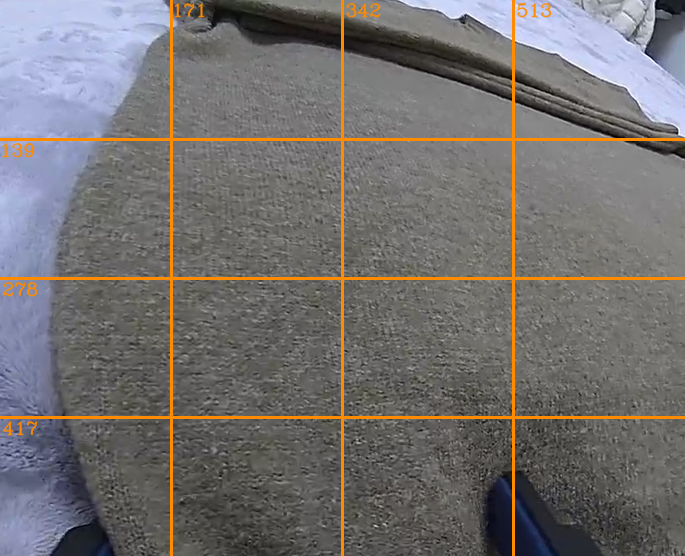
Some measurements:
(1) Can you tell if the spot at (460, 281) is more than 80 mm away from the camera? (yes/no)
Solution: Yes
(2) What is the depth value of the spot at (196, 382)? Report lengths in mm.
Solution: 89
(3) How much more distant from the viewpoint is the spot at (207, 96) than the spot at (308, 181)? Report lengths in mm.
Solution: 28
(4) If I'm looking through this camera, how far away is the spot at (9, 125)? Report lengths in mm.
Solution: 129
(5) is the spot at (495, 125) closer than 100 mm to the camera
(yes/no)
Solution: No
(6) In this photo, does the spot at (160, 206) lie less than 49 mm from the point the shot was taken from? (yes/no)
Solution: No
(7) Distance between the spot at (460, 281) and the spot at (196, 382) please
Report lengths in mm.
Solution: 72
